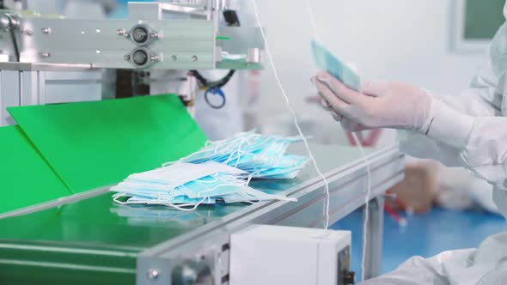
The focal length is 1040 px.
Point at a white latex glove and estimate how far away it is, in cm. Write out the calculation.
Pixel: (375, 105)
Opposite edges: (319, 93), (428, 113)
Apparent span = sqrt((428 - 319)**2 + (113 - 93)**2) = 111 px
Real span ~ 16.0 cm
Depth = focal length * real span / apparent span = 1040 * 16.0 / 111 = 149.9 cm
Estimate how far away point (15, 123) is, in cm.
151.0
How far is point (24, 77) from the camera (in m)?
1.540
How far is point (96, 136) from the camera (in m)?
1.582
